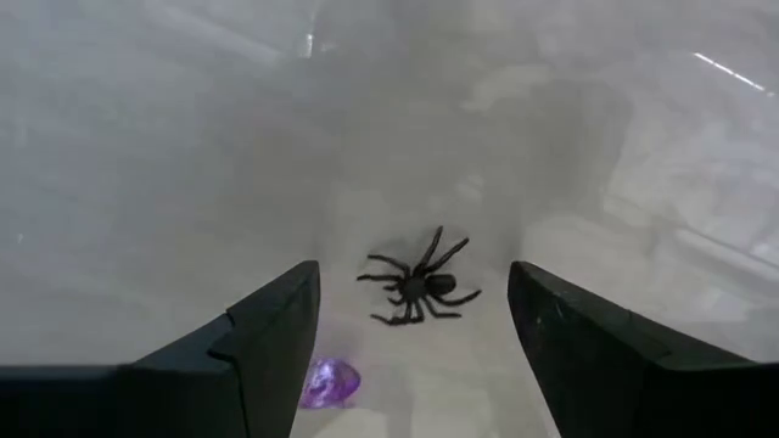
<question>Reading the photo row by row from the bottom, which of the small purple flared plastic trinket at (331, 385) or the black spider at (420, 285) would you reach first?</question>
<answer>the small purple flared plastic trinket</answer>
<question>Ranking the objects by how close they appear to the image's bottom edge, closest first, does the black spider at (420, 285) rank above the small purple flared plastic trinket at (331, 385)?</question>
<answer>no</answer>
